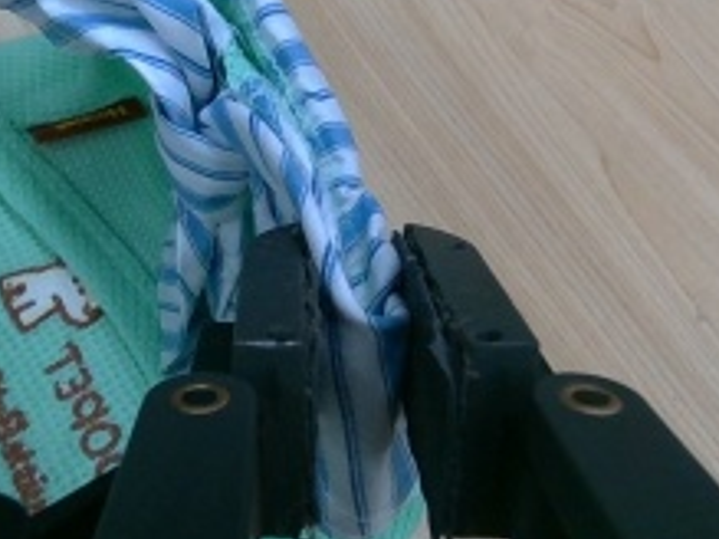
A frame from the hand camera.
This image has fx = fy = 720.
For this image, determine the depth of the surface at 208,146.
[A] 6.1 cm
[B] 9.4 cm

[B]

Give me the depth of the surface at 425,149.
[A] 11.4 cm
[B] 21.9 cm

[B]

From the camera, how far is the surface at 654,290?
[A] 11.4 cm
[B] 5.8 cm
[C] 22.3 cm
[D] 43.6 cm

[C]

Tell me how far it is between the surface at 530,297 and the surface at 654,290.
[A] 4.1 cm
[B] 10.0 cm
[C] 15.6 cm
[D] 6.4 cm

[A]

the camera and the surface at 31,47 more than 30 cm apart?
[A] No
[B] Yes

[A]

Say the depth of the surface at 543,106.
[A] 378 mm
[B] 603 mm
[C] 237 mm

[C]

